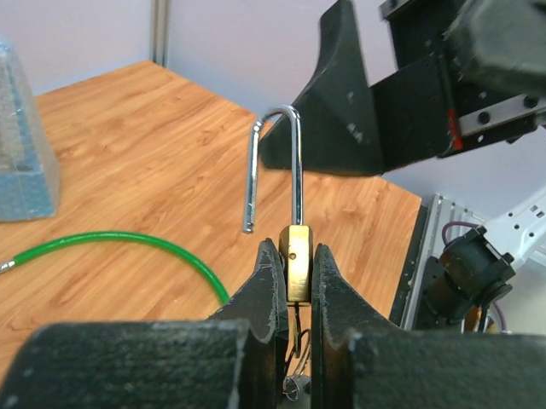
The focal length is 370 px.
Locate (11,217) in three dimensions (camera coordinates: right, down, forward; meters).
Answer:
(-0.323, 0.017, 0.484)

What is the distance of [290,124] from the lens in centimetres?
15.7

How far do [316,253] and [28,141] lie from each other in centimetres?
45.0

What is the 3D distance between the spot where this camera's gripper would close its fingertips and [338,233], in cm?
48.0

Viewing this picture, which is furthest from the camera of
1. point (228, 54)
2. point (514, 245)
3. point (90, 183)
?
point (228, 54)

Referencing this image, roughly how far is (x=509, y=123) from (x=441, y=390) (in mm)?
163

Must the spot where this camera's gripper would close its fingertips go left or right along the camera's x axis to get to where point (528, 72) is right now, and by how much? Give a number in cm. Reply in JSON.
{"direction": "right", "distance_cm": 5.0}

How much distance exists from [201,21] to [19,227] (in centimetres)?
56.9

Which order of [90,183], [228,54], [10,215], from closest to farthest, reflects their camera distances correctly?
[10,215], [90,183], [228,54]

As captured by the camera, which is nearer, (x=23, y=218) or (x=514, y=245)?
(x=514, y=245)

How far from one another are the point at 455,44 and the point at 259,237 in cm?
50.0

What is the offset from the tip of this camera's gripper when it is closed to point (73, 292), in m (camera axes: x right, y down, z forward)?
(-0.239, 0.083, 0.292)

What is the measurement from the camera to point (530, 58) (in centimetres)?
8.5

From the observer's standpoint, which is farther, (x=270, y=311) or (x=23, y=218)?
(x=23, y=218)

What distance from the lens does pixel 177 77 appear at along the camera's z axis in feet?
2.833

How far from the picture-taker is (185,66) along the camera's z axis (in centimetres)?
90.2

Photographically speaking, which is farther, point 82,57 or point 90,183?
point 82,57

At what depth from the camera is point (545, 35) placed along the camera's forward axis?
93 mm

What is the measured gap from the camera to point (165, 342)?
3.4 cm

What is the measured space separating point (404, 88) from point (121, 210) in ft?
1.527

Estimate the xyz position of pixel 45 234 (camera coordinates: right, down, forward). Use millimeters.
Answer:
(-285, 38, 488)

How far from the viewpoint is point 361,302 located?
8.7cm

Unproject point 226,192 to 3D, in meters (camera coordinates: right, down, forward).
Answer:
(-0.076, -0.020, 0.625)

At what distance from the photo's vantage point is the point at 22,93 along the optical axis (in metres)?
0.428

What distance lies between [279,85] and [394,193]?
344 mm

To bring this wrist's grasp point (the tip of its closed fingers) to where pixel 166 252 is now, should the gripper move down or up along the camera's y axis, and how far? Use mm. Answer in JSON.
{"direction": "down", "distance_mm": 46}

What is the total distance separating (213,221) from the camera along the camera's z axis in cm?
57.1
